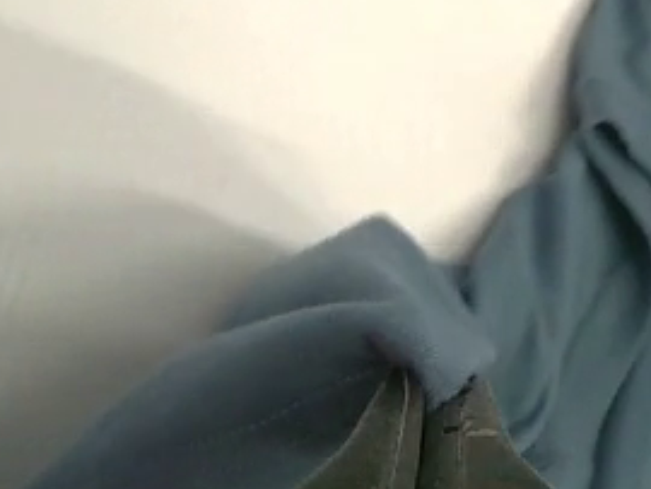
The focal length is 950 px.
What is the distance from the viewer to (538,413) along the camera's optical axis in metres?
0.375

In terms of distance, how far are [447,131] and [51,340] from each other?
170mm

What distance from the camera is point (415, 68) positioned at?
1.186 ft

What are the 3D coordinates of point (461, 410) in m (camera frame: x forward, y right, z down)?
(0.121, 0.018, 0.022)

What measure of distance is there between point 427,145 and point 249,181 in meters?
0.081

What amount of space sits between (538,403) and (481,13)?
16.1 cm

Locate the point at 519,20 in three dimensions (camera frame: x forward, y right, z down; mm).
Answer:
(399, 83, -96)

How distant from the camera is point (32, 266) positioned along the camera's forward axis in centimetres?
27.4

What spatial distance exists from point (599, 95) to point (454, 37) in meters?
0.072

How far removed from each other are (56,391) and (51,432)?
1.1cm

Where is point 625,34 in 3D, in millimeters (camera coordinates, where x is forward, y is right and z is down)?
(429, 140, -99)

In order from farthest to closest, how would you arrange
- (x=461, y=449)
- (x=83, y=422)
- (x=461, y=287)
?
1. (x=461, y=287)
2. (x=83, y=422)
3. (x=461, y=449)

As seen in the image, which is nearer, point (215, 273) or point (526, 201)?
point (215, 273)

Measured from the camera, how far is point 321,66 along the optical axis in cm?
33.5

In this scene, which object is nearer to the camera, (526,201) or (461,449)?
(461,449)

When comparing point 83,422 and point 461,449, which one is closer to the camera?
point 461,449

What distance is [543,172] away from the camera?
0.402 m

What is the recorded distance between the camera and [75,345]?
0.280m

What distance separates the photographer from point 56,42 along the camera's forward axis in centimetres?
28.1

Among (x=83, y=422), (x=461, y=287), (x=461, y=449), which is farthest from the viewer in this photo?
(x=461, y=287)

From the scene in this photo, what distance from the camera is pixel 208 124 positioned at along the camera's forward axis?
30.8 cm

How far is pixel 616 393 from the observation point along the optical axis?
16.72 inches

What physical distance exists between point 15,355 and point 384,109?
0.507 feet
